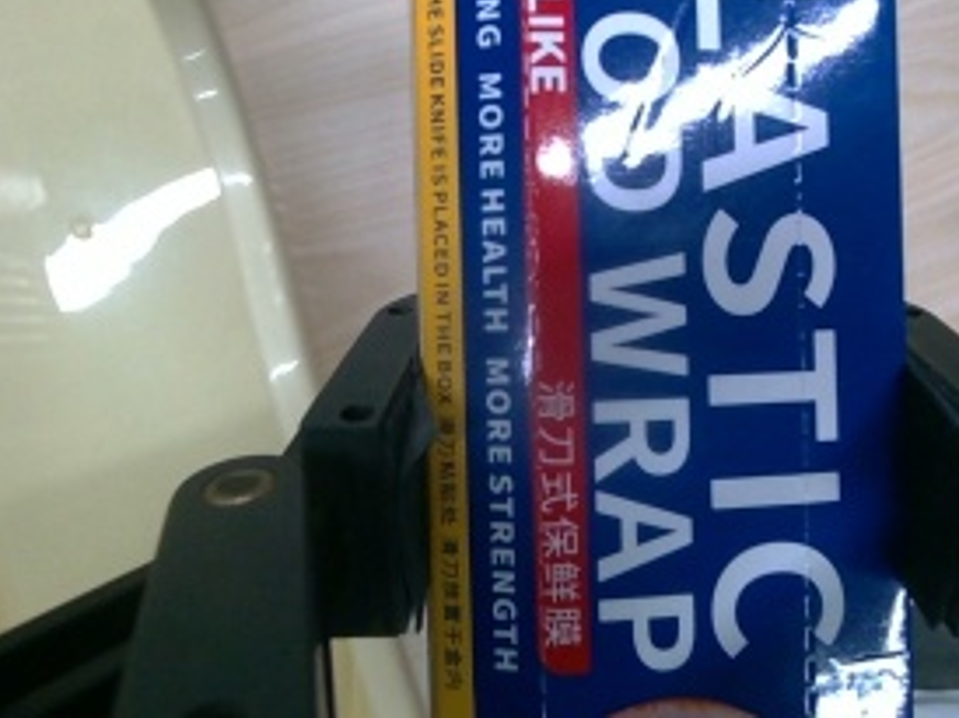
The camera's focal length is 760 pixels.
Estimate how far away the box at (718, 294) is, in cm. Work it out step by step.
Actual span ≈ 5.2 cm
Endpoints: (420, 301), (900, 290)
Span in the image = √((900 − 420)² + (301 − 290)²) = 480 px
Depth = focal length × actual span / span in the image = 760 × 5.2 / 480 = 8.2 cm
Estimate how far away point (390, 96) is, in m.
0.323
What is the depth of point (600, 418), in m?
0.080
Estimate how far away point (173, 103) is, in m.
0.305
